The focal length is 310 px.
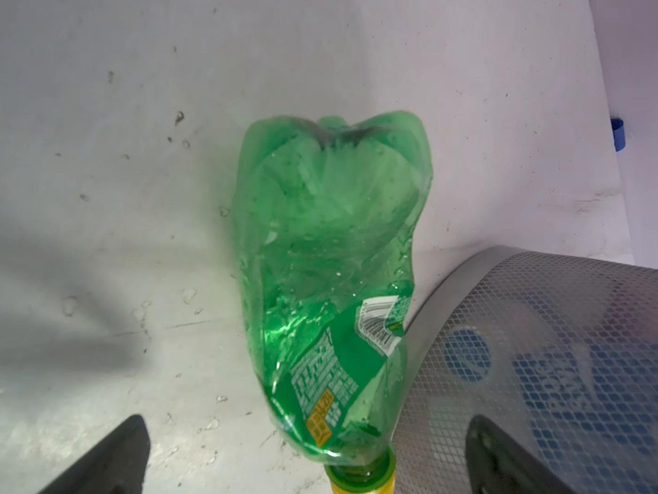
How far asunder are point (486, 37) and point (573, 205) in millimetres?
197

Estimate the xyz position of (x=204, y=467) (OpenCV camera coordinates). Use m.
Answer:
(-0.052, 0.086, 0.127)

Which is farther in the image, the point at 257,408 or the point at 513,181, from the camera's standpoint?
the point at 513,181

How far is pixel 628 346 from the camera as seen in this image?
0.443ft

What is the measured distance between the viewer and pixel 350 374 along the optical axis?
0.12 metres

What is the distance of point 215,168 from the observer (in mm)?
103

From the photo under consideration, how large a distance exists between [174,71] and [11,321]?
0.08 m

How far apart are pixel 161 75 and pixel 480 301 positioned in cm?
17.5

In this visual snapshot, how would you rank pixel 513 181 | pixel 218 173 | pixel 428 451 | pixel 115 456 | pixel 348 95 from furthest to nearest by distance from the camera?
pixel 513 181 > pixel 428 451 > pixel 348 95 > pixel 218 173 > pixel 115 456

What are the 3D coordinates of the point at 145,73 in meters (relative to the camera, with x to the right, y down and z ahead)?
(-0.051, -0.045, 0.086)

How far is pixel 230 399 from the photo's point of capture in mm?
128

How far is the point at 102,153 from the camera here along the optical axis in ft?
0.28

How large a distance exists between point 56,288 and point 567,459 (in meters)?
0.18

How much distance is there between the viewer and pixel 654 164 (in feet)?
1.20

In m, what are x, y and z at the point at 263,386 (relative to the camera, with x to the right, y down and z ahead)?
(-0.019, 0.038, 0.090)

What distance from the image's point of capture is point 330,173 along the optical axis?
0.255ft

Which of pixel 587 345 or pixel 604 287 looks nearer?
pixel 587 345

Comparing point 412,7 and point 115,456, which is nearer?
point 115,456

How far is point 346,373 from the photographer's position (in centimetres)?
11.9

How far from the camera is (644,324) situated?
0.14 meters

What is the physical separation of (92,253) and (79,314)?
0.02 m

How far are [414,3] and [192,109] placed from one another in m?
0.10

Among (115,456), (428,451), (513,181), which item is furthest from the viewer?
(513,181)
